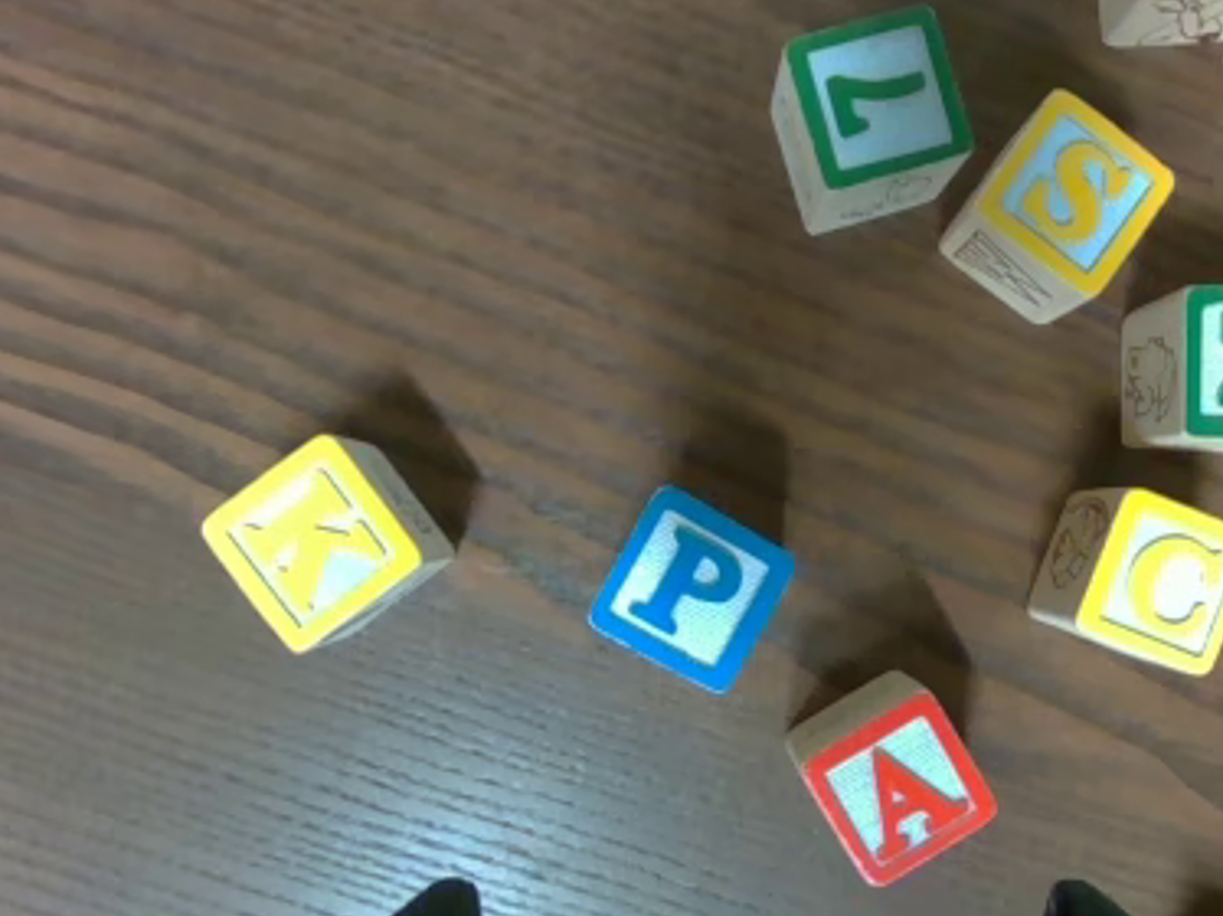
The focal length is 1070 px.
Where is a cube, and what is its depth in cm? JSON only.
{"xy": [325, 534], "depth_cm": 19.5}
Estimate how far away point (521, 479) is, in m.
0.23
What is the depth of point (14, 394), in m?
0.22
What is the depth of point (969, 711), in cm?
23.5
